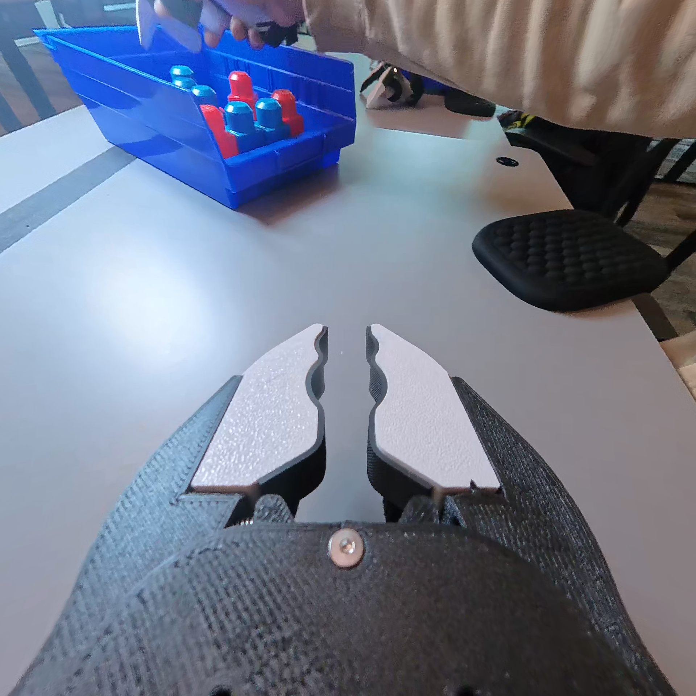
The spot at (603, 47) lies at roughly 22.3 centimetres from the camera.
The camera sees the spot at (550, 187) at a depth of 41.4 centimetres.
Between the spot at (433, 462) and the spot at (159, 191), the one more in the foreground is the spot at (433, 462).
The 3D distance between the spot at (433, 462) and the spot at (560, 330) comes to 23.9 centimetres.
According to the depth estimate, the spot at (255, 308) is 23.5 centimetres from the camera.
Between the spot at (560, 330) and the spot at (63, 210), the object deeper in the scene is the spot at (63, 210).
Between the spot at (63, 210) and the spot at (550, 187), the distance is 59.4 centimetres.
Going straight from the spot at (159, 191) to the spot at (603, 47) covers 42.8 centimetres.
